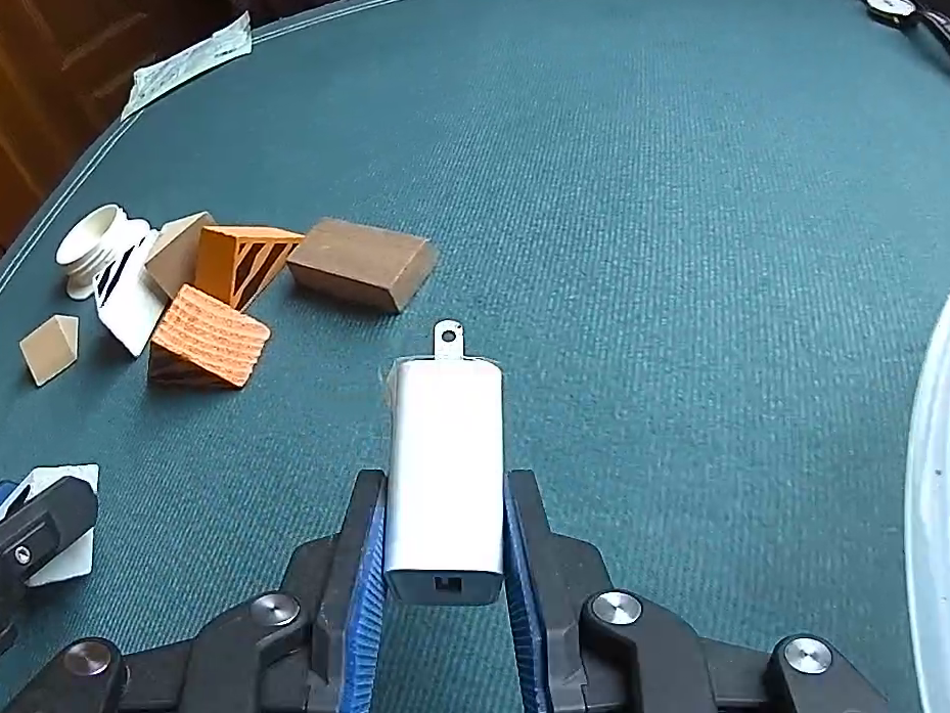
Prompt: Between the charger and the watch, which would min() with key set to pixel x return, the watch or the charger?
Response: The charger.

Prompt: To bring the charger horizontally closer to the watch, is moving it rightward in the image the wrong way?
Response: No.

Prompt: If both were the same real size, which would look smaller in the photo: the watch or the charger?
Response: The watch.

Prompt: Would the watch need a longer hook than the charger to pull it in to the camera?
Response: Yes.

